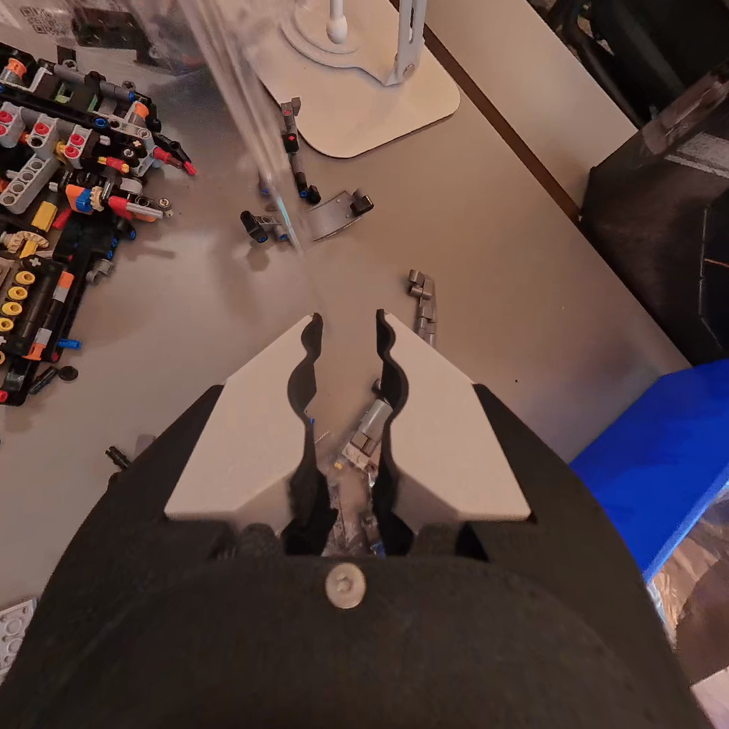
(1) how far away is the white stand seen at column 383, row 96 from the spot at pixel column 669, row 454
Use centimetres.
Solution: My estimate is 32.7 centimetres.
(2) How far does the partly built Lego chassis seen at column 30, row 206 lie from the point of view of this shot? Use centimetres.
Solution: It's roughly 18.1 centimetres from the lens.
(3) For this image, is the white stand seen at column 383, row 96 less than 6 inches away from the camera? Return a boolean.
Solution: false
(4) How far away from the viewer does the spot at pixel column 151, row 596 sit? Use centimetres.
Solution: 4.8 centimetres from the camera.
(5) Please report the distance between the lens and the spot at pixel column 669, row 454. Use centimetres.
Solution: Somewhere near 19.1 centimetres.
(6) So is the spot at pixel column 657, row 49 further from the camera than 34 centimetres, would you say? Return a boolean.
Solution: true
